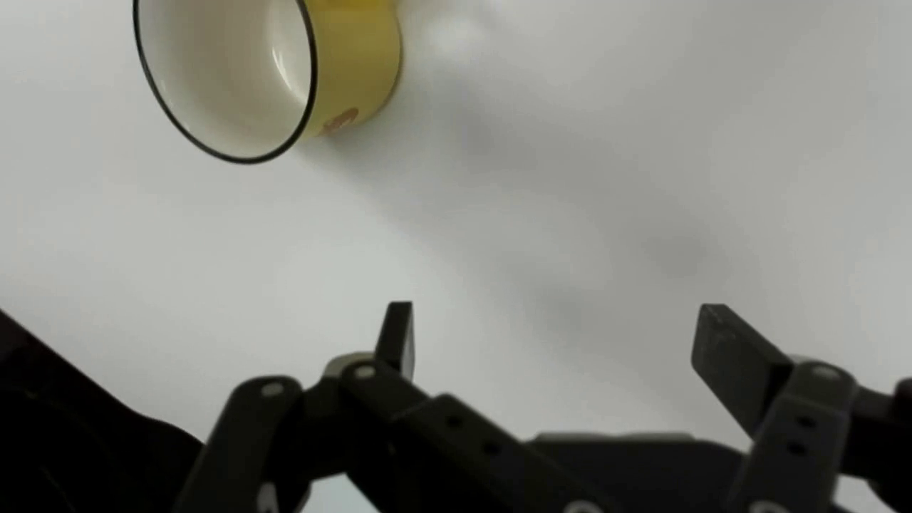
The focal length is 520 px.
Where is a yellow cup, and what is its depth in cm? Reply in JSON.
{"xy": [271, 70], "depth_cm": 27.6}
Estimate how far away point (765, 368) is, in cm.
12.5
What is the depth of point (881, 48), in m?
0.207
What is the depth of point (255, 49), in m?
0.268
